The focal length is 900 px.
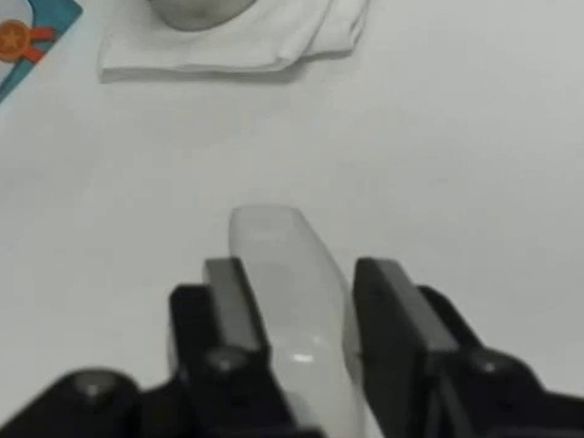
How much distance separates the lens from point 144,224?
51.8 centimetres

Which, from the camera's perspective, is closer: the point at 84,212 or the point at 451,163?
the point at 451,163

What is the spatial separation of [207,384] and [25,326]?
16.71 inches

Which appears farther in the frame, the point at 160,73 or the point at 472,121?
the point at 160,73

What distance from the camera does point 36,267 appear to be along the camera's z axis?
540mm

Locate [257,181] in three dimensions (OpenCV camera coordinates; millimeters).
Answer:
(-20, -20, 495)

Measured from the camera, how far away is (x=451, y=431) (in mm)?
126

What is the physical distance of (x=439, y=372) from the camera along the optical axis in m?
0.134

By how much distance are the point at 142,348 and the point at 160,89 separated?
181 millimetres

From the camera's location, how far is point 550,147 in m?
0.428

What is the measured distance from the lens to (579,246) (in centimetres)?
39.9

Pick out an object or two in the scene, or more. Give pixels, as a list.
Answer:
- translucent handle [298, 303]

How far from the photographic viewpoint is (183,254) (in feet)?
1.619

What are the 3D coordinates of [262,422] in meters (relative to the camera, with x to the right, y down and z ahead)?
(-0.004, 0.026, 0.114)

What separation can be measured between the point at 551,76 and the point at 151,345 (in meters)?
0.234

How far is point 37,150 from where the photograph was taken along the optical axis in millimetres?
597

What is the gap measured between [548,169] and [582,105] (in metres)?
0.035
